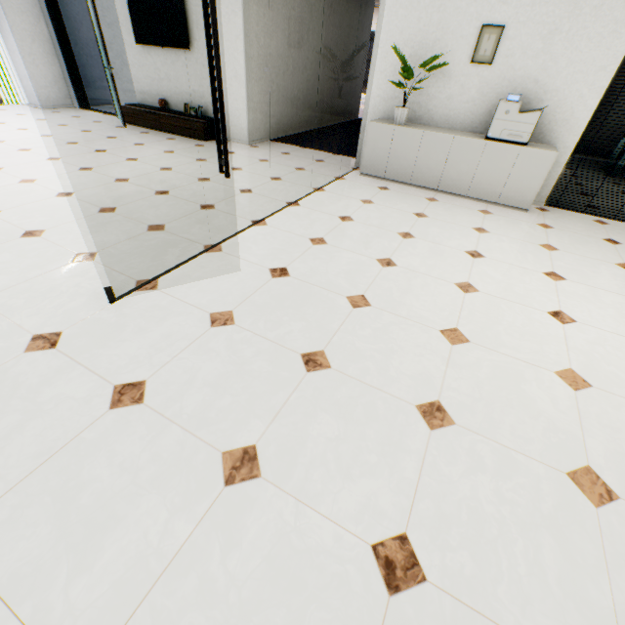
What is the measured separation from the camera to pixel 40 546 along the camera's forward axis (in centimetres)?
116

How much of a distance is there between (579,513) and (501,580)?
534mm

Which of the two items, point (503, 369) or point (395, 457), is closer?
point (395, 457)

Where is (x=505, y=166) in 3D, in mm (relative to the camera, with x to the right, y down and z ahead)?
(2674, -2024, 4332)

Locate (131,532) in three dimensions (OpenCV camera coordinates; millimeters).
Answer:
(-703, 855, 1213)

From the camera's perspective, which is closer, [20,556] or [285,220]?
[20,556]

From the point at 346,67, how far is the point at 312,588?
11.1m

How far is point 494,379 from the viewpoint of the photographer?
6.49 ft

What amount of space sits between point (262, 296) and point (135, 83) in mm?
7564

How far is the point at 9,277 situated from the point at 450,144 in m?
5.25

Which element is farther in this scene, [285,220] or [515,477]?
[285,220]

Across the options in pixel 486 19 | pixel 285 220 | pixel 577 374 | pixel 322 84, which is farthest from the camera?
pixel 322 84

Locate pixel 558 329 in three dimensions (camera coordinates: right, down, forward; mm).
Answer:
(1910, 133, 2430)

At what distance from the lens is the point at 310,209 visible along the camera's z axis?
3961mm

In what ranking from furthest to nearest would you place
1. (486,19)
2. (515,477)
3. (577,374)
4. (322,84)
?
(322,84), (486,19), (577,374), (515,477)

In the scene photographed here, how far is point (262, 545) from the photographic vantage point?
3.99 ft

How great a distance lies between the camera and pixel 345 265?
2.94 m

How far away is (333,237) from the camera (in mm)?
3379

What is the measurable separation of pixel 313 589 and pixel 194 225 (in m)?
3.21

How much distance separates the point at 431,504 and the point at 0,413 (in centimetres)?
210

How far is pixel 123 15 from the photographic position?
6211 mm

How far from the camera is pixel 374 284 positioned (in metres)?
2.72

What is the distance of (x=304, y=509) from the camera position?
1.32 m
